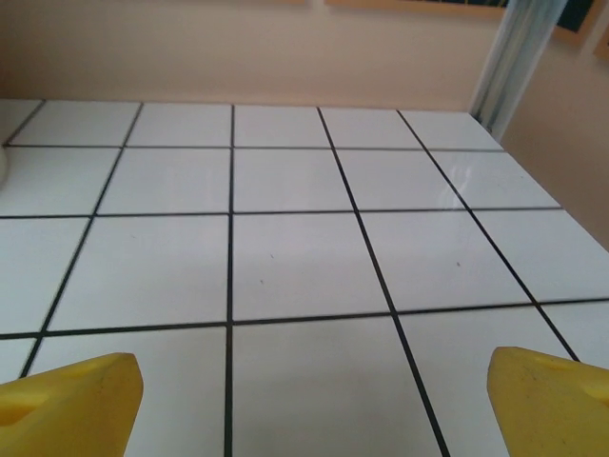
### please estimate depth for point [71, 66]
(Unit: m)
around 0.418 m

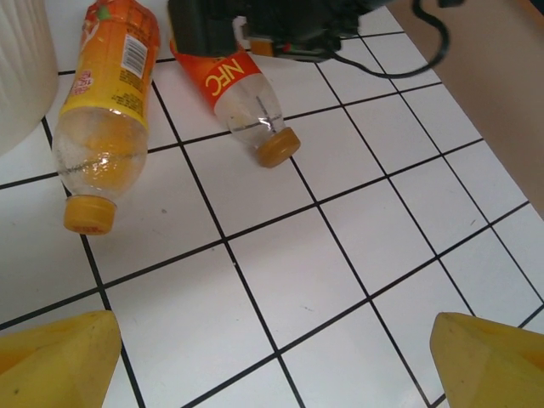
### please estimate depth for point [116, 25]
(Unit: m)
around 0.267 m

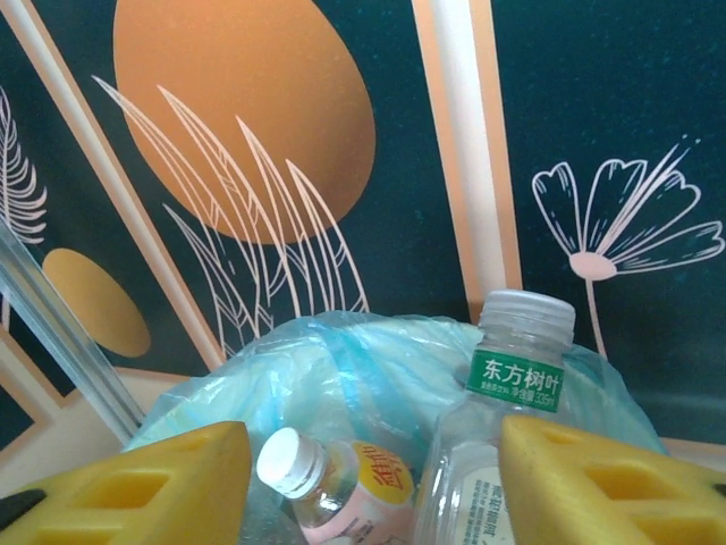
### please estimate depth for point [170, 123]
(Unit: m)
around 0.370 m

